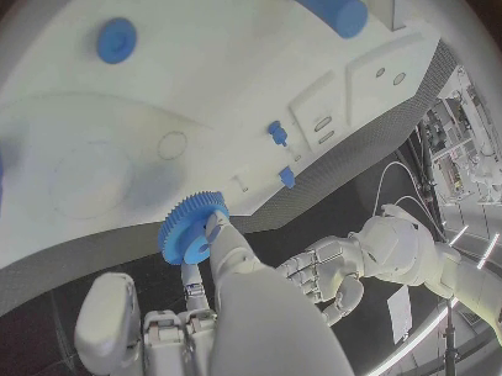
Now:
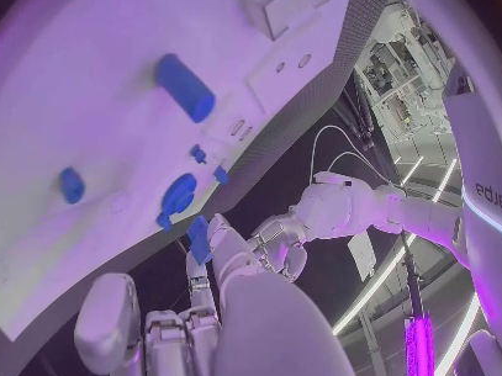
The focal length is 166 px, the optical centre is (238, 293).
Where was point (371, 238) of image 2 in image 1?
[412, 300]
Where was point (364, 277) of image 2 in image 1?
[397, 340]
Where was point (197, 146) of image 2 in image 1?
[278, 123]
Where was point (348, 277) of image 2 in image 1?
[381, 336]
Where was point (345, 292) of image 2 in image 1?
[375, 351]
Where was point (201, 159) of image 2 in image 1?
[281, 140]
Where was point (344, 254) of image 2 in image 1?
[382, 310]
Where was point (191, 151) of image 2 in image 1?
[270, 126]
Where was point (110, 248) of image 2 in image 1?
[145, 207]
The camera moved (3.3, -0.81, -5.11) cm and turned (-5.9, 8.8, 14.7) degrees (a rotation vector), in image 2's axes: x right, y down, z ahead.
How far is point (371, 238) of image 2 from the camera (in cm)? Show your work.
In image 1: (412, 300)
Lens distortion: too large to triangulate
Depth ≈ 98.8 cm
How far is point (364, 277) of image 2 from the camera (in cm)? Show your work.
In image 1: (397, 340)
Lens distortion: too large to triangulate
Depth ≈ 105.9 cm
